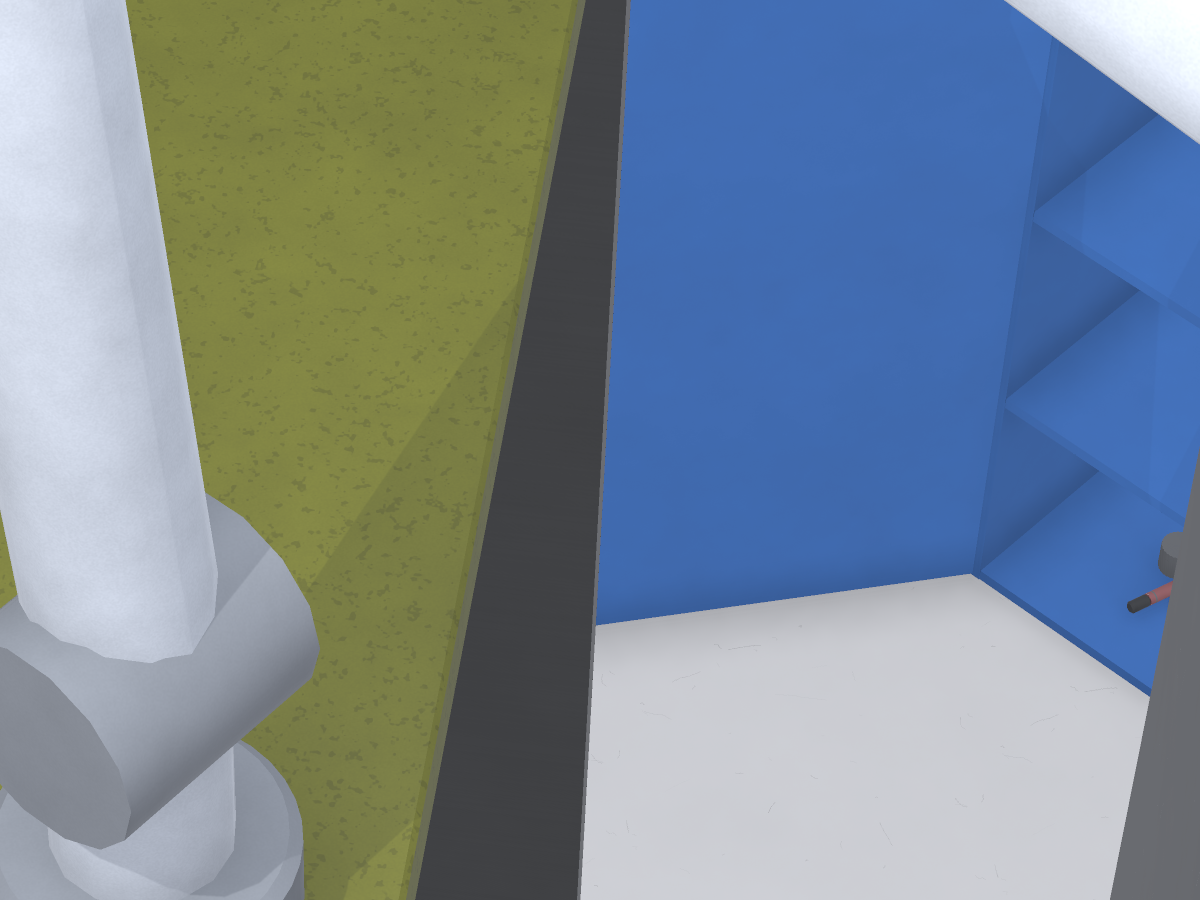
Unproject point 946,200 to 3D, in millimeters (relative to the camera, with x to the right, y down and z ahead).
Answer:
(183, -132, 2398)

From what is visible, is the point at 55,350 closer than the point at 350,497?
Yes

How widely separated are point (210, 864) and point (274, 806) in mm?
34

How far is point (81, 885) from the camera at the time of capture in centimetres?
131.6

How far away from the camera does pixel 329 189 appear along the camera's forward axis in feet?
5.14

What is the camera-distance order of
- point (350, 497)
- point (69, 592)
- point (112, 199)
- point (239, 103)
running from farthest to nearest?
1. point (239, 103)
2. point (350, 497)
3. point (69, 592)
4. point (112, 199)

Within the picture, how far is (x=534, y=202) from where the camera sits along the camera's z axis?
1.57 meters

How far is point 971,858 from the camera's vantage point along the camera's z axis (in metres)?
2.50

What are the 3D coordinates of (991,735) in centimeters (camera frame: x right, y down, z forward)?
(22.1, 16.1, 255.6)

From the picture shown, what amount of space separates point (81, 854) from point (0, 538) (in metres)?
0.18

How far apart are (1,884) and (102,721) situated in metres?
0.11

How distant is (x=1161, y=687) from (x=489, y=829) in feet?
1.14

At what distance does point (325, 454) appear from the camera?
1.48 meters

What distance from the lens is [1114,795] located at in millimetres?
2530

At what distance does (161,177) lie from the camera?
156.8cm

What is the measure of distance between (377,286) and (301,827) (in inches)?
10.15

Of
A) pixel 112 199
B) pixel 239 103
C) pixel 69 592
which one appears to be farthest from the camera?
pixel 239 103

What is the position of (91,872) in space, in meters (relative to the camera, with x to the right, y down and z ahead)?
(-0.146, 0.122, 1.306)

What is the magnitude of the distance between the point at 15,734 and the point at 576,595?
77.7cm

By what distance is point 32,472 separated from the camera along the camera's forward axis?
119.1 cm

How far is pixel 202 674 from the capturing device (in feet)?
4.09

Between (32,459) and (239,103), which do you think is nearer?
(32,459)
